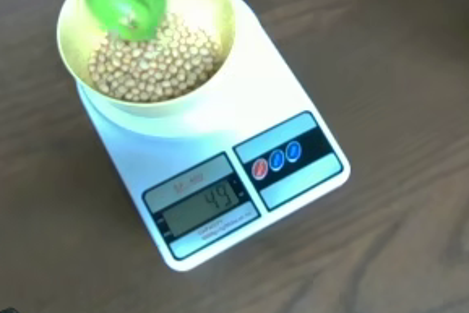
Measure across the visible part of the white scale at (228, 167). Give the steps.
Real size ~ 15.0 cm
Opposite edges: (125, 186), (298, 82)
Size in the image = sqrt((298 - 125)**2 + (186 - 82)**2) = 202 px
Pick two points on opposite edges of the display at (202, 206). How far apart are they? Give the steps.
Real size ~ 5.2 cm
Opposite edges: (167, 225), (233, 190)
Size in the image = sqrt((233 - 167)**2 + (225 - 190)**2) = 75 px
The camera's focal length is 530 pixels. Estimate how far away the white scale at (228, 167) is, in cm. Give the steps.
Distance = focal length * real size / size in the image = 530 * 15.0 / 202 = 39.4 cm
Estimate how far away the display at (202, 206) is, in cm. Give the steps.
Distance = focal length * real size / size in the image = 530 * 5.2 / 75 = 36.7 cm
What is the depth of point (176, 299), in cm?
36.2
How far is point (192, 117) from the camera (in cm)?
37.2
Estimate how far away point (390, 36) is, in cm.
46.3
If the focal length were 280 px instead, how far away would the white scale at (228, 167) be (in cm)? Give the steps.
Distance = focal length * real size / size in the image = 280 * 15.0 / 202 = 20.8 cm
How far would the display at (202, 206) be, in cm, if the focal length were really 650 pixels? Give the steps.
Distance = focal length * real size / size in the image = 650 * 5.2 / 75 = 45.1 cm
